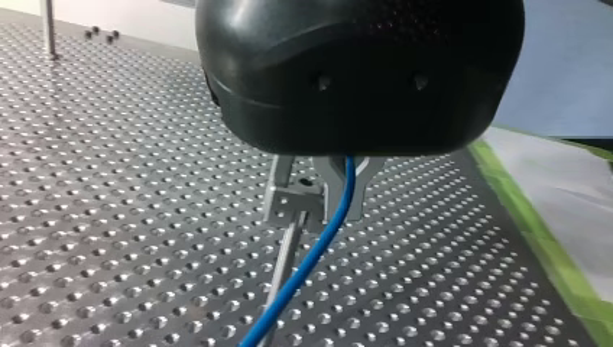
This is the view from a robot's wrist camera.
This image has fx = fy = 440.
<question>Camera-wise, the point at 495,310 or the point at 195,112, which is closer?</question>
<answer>The point at 495,310.</answer>
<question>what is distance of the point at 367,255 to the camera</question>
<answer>14.0 inches.</answer>
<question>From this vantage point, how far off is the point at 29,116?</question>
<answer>16.3 inches.</answer>
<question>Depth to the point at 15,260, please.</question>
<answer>10.6 inches.</answer>
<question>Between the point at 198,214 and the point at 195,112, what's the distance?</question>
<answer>7.8 inches.</answer>
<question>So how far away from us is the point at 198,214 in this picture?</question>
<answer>13.7 inches.</answer>
